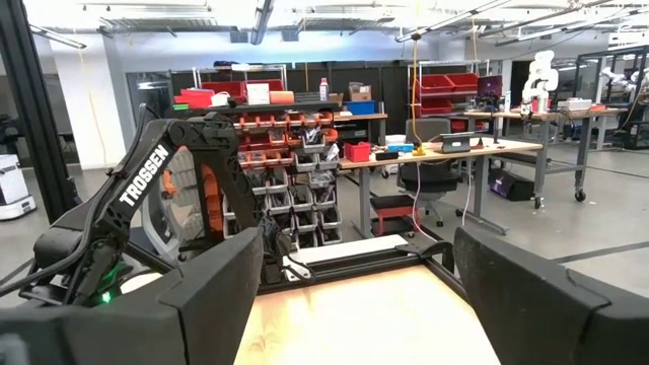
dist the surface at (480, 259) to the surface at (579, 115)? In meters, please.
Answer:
3.972 meters.
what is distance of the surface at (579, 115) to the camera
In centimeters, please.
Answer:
315.8 centimeters.
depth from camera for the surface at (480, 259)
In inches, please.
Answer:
3.5 inches.
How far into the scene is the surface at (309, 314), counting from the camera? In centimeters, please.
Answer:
63.4 centimeters.
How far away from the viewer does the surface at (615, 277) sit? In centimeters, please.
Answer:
215.0 centimeters.
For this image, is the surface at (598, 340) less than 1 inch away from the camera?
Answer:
No.
